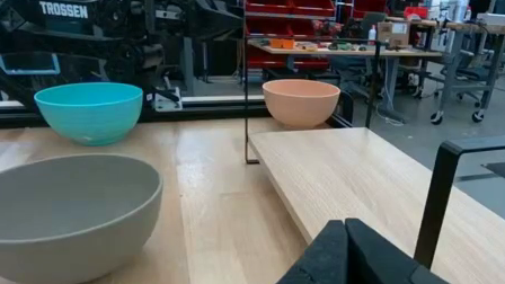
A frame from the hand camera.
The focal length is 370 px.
Question: Which image direction, right or left, takes a centred tool away from the olive-grey bowl at (x=56, y=214)?
Answer: right

Question: If the image were cropped to keep only x < width / 2, would the olive-grey bowl at (x=56, y=214) be cut out?
Answer: no

